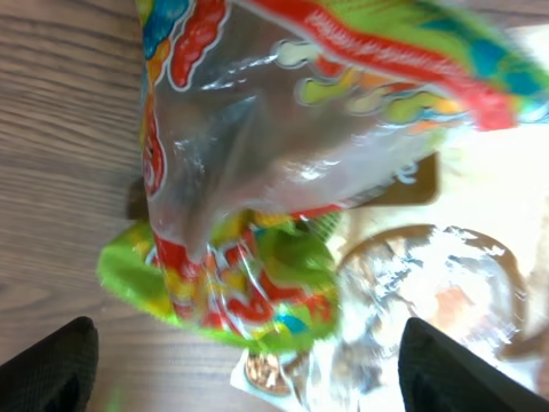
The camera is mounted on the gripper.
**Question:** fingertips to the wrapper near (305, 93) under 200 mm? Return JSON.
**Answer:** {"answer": true}

